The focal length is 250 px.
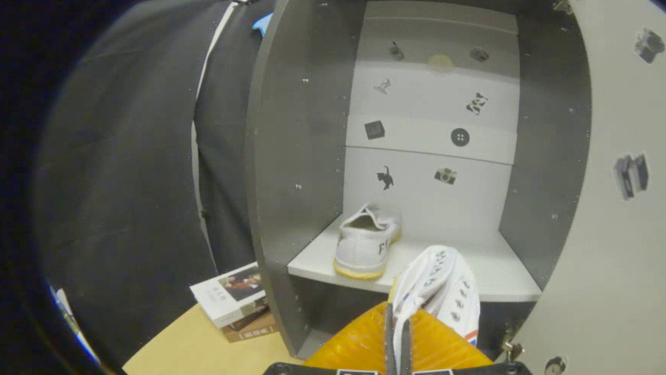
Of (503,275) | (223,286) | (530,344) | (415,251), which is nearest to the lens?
(530,344)

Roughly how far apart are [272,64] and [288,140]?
111 millimetres

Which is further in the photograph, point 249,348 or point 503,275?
point 249,348

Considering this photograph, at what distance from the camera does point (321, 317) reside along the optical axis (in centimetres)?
42.2

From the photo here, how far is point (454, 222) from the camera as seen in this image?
0.482 metres

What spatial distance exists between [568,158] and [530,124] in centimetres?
16.5

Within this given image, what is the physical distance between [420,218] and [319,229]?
0.225 m

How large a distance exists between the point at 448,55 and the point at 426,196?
0.361 metres

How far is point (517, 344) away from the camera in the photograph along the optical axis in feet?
0.682

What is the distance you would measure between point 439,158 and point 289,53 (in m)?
0.361

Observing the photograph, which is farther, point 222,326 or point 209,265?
point 209,265

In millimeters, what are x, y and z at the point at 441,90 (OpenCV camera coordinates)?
(205, -236, 442)

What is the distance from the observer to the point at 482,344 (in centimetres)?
30.6

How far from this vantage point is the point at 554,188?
237mm

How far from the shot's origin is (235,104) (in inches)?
30.62

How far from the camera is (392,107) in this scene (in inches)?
18.93

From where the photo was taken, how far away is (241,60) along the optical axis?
753 mm

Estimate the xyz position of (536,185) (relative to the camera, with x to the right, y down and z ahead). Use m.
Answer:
(0.314, -0.013, 0.298)

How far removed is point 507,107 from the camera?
397mm

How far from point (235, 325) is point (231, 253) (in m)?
0.482

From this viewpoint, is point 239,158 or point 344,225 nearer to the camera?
point 344,225

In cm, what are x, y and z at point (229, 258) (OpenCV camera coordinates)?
(-43.3, 30.6, 91.2)

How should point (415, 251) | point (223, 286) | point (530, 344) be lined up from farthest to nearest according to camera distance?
point (223, 286), point (415, 251), point (530, 344)
